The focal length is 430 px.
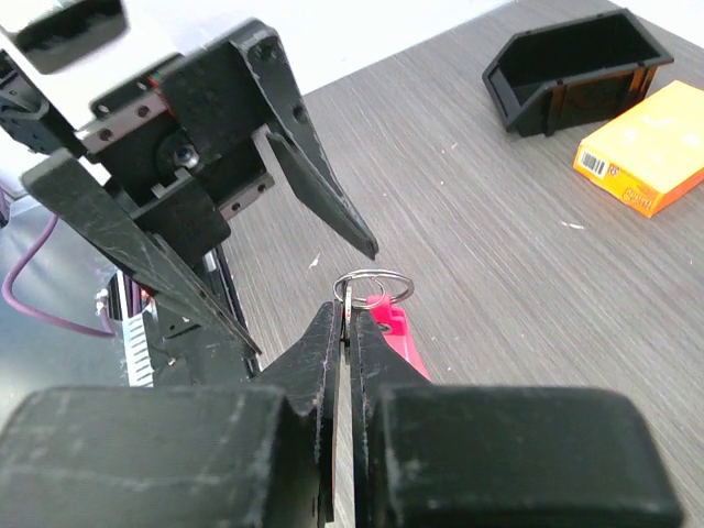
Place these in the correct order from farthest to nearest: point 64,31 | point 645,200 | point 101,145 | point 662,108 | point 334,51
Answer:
point 334,51 → point 662,108 → point 645,200 → point 101,145 → point 64,31

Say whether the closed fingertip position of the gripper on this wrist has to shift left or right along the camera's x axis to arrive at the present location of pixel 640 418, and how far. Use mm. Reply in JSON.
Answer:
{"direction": "right", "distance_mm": 26}

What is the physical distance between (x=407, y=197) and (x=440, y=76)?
0.243m

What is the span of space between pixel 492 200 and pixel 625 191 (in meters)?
0.138

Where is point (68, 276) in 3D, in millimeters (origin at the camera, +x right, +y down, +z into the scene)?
(-385, 18, 576)

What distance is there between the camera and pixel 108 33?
7.26 inches

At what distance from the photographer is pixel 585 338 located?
0.401 m

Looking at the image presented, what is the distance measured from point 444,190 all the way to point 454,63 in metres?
0.263

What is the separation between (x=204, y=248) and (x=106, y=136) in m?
0.081

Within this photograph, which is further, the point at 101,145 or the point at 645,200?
the point at 645,200

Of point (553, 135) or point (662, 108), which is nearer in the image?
point (662, 108)

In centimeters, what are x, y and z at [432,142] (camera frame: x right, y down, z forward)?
(10.7, -16.3, 58.0)

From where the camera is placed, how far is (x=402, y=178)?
0.555 meters

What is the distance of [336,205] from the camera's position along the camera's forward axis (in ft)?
0.731

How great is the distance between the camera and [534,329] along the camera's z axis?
0.415m

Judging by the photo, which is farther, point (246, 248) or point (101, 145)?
point (246, 248)

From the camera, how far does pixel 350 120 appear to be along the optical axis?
2.095ft

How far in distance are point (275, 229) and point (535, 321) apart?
323mm

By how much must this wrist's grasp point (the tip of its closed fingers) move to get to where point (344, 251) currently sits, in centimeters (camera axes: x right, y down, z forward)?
(-0.8, -3.2, 36.1)

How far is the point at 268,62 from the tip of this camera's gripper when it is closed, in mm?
132

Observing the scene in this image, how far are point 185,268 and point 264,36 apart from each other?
11.5 cm

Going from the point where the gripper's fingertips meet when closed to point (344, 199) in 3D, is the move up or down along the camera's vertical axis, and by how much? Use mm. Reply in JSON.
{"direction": "up", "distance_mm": 51}

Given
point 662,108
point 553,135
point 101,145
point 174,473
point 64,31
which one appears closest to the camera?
point 174,473

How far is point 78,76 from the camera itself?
0.611 ft

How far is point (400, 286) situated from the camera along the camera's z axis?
0.469 m

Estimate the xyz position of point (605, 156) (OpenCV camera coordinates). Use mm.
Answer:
(270, -114, 457)

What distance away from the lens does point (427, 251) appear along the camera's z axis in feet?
1.599
